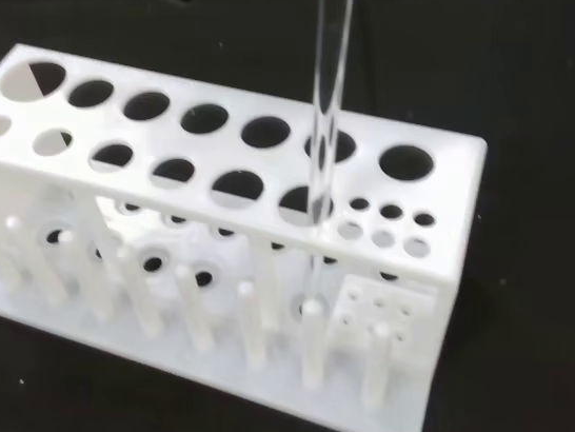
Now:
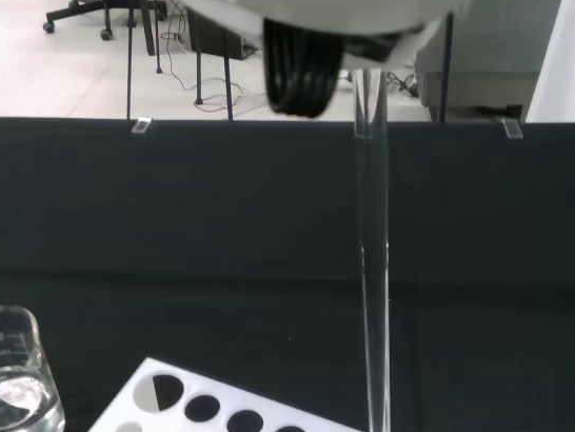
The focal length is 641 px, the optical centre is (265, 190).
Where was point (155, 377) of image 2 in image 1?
[32, 66]
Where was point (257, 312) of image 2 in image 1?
[181, 18]
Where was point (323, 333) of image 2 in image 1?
[262, 34]
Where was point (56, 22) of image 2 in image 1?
out of view
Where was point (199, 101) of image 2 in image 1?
out of view
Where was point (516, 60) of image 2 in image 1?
out of view
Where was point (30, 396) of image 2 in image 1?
out of view
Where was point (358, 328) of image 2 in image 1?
[304, 26]
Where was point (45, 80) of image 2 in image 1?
out of view
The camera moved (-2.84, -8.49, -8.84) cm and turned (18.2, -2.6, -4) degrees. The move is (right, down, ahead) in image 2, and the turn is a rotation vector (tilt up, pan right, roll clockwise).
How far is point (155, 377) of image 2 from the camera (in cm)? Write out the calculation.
Match in image 1: (32, 66)
Lens distortion: small
With the camera's turn undone = (32, 66) rotated by (-18.2, 2.6, 4) degrees = (69, 257)
Parallax in y = 257 − 377 = -120 px
Pixels from centre = 257 − 190 = 67 px
Depth = (focal length × move down − pixels from centre × move ahead) / parallax = (641 × (-8.49) − 67 × (-8.84)) / (-120) = (-5442.09 − (-592.28)) / (-120) = -4849.81 / (-120) = 40.4 cm
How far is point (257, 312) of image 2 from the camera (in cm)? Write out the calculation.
Match in image 1: (181, 18)
Lens distortion: small
With the camera's turn undone = (181, 18) rotated by (-18.2, 2.6, 4) degrees = (218, 222)
Parallax in y = 222 − 312 = -90 px
Pixels from centre = 222 − 190 = 32 px
Depth = (focal length × move down − pixels from centre × move ahead) / parallax = (641 × (-8.49) − 32 × (-8.84)) / (-90) = (-5442.09 − (-282.88)) / (-90) = -5159.21 / (-90) = 57.3 cm
